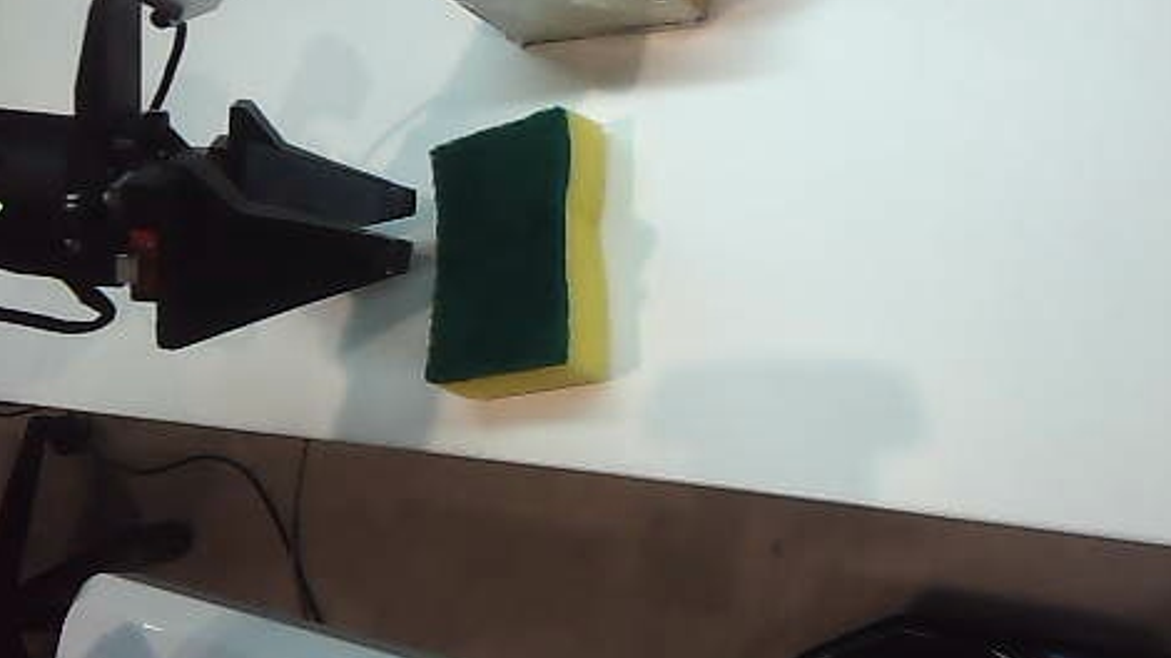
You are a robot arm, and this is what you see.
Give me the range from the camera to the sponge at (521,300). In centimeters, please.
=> 42.8 centimeters, roughly.
